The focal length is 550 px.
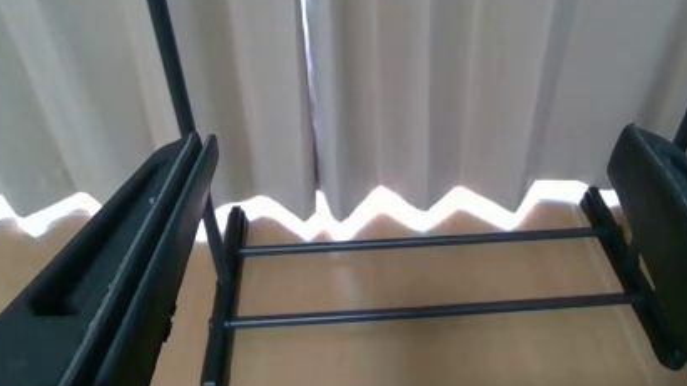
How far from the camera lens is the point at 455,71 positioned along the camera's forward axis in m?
0.940

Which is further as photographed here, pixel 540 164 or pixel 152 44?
pixel 540 164

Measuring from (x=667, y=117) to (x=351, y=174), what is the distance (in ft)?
2.018

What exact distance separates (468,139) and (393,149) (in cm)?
14.7

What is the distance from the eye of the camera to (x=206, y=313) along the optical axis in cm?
101.5

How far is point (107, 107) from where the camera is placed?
1.007 metres

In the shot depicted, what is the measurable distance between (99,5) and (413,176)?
2.050 feet

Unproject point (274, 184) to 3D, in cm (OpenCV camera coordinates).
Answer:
(-13.7, -1.9, 111.6)

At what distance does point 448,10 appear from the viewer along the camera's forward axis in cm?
86.1

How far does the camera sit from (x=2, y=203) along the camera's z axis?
3.917 ft

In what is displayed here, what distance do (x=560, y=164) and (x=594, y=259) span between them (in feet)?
0.664

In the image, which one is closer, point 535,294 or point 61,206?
point 535,294

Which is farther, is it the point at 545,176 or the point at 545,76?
the point at 545,176

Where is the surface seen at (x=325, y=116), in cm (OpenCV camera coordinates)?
(-3.2, -13.8, 97.6)

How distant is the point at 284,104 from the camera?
968mm

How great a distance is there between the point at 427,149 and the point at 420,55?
195 millimetres

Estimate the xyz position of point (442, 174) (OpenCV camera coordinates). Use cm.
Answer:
(19.8, -3.8, 109.2)

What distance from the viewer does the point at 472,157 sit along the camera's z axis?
108.1cm

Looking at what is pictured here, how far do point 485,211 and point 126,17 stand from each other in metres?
0.769

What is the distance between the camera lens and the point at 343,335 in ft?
3.184

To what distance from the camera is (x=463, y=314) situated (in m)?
0.985
